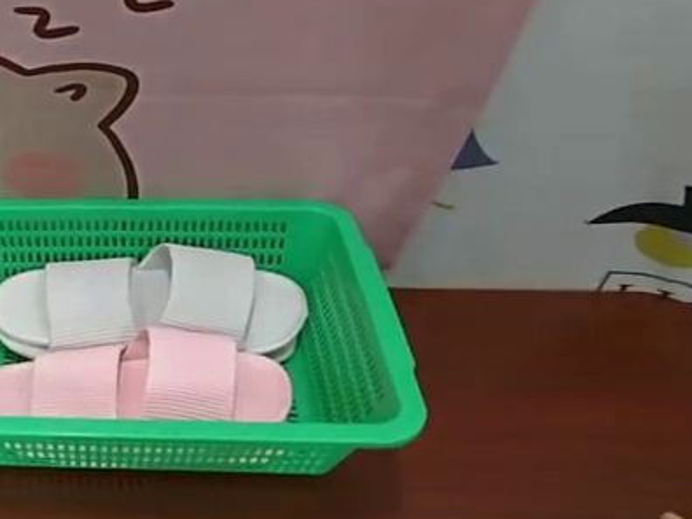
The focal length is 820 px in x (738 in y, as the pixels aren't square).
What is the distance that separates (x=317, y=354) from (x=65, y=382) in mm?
207

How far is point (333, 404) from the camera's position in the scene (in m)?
0.643

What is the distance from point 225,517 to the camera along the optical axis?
1.904 feet

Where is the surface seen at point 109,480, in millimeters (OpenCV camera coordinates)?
(-161, 178, 575)

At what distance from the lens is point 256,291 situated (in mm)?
700

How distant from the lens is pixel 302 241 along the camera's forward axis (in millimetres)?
723

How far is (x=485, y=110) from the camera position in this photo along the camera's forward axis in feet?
2.257

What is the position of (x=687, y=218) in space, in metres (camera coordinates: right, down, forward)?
(0.259, -0.034, 0.820)

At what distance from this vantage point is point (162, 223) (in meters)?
0.690

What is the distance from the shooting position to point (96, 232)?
667mm

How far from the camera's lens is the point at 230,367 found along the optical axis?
0.618 metres

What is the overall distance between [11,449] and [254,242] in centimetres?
28.9

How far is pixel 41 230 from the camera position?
65.8 centimetres

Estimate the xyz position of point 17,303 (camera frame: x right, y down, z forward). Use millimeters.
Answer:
(-255, 38, 633)

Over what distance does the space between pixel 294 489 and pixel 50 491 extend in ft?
0.577
